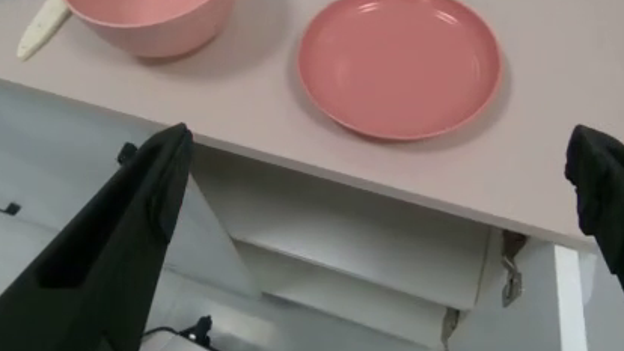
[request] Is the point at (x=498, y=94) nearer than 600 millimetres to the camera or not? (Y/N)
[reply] Y
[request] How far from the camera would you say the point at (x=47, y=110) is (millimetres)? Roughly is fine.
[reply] Somewhere near 486 millimetres.
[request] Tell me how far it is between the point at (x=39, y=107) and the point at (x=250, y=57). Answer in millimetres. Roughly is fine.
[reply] roughly 214 millimetres
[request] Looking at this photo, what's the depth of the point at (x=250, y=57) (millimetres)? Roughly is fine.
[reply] Its depth is about 448 millimetres.
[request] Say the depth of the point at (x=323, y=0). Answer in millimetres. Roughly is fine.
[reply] 477 millimetres or so.
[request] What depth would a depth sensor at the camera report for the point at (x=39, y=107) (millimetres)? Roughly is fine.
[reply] Close to 486 millimetres.
